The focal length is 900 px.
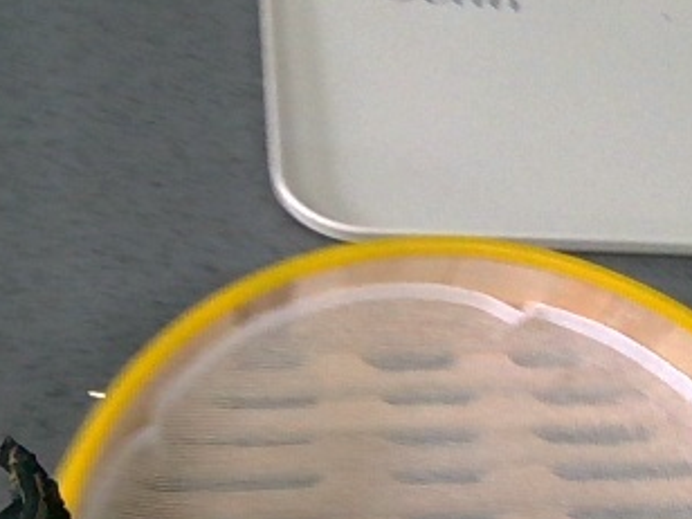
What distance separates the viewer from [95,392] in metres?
0.29

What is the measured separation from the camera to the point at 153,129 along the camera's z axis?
0.39 meters

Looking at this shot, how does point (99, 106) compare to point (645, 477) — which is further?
point (99, 106)

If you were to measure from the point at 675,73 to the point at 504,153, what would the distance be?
143 mm

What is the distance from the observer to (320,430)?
10.39 inches

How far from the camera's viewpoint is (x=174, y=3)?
1.515 feet

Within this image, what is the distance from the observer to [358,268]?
0.27m

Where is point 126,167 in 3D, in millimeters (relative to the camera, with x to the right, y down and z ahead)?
(-90, -37, 371)

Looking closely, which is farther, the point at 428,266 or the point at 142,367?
the point at 428,266

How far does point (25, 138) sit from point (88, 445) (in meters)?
0.20

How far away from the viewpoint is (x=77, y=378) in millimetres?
297

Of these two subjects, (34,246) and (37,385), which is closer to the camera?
(37,385)

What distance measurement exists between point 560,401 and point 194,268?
0.14 meters

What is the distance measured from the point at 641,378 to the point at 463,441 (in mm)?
64

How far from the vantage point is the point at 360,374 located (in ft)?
0.91

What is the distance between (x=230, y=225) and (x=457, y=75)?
0.17 m

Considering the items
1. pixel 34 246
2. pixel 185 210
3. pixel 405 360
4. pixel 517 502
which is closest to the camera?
pixel 517 502

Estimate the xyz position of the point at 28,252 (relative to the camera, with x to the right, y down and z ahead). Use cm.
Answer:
(-11.7, -0.2, 33.2)

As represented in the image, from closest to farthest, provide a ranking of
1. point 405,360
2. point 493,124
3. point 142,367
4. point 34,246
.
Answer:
point 142,367
point 405,360
point 34,246
point 493,124

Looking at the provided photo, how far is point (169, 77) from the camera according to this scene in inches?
16.44

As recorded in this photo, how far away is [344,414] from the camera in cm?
26.9

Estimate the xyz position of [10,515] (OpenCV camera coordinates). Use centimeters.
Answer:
(-3.3, 2.5, 8.6)

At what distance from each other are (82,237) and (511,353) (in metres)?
0.17
